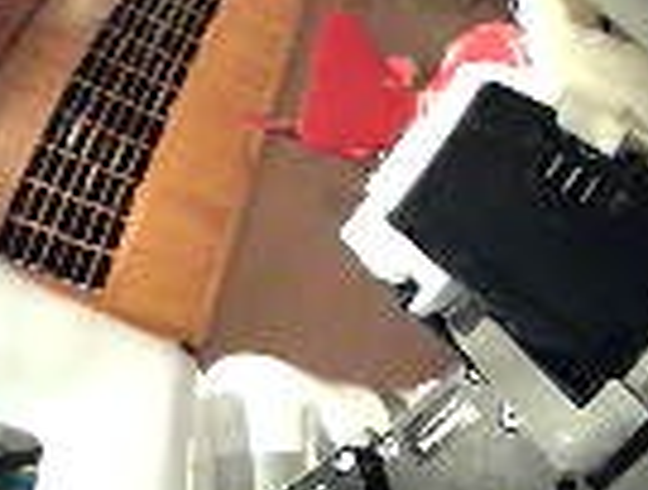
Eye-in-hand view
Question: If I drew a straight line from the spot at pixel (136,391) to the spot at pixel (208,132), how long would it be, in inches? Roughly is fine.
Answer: 124 inches.

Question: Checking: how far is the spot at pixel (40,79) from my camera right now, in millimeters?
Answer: 2060 millimeters.

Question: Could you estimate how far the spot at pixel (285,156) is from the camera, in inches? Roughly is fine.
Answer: 116 inches.

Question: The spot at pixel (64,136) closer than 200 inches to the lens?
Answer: Yes.

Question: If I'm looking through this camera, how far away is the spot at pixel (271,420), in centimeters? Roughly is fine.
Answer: 25 centimeters.

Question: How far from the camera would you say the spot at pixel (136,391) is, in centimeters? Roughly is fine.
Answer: 18 centimeters.

